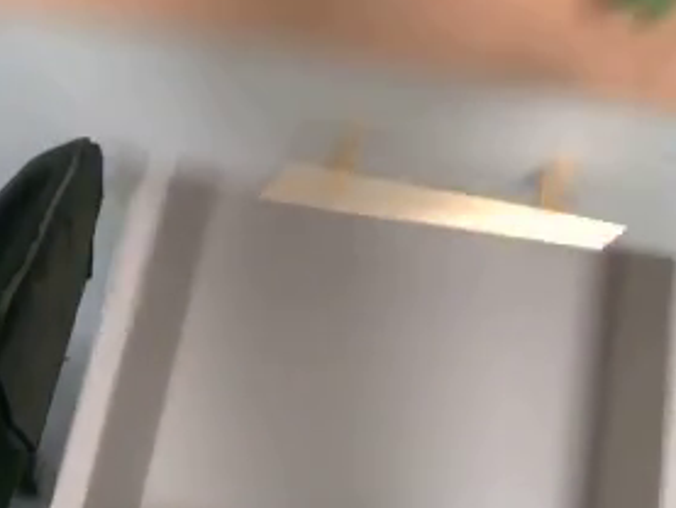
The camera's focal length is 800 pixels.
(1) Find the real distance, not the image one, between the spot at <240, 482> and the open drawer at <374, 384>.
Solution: 123 mm
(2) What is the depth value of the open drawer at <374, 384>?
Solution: 621 mm
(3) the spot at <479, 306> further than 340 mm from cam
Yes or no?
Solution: yes
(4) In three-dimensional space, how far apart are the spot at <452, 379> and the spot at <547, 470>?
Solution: 95 mm
